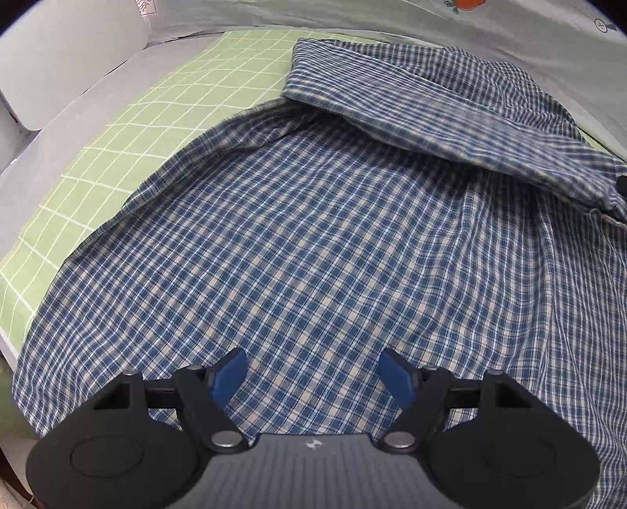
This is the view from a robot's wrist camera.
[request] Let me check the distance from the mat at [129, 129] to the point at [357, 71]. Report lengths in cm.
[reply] ~27.6 centimetres
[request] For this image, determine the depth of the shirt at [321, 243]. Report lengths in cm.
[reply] The camera is 19.2 centimetres from the shirt at [321, 243].
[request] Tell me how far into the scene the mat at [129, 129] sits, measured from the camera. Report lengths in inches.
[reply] Its depth is about 10.6 inches.
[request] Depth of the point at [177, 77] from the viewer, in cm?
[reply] Somewhere near 32.2 centimetres.
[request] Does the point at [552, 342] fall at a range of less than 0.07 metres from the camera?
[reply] No.
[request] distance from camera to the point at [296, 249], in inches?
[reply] Looks like 7.5 inches.
